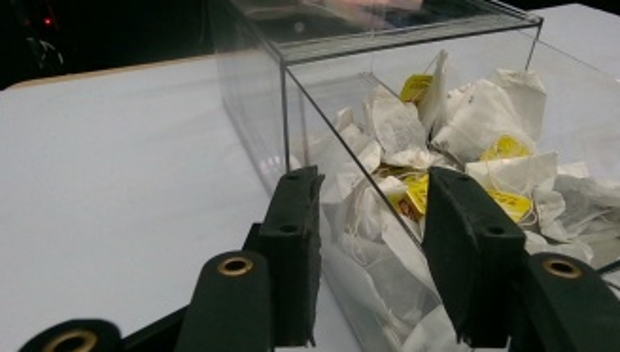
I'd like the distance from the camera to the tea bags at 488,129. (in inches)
8.6 inches
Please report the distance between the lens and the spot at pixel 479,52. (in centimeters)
22.3 centimeters
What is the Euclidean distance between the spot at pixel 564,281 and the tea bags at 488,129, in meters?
0.170 meters
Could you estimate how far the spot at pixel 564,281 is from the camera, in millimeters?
64 millimeters
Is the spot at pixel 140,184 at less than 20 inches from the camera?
yep
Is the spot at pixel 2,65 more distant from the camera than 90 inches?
nope
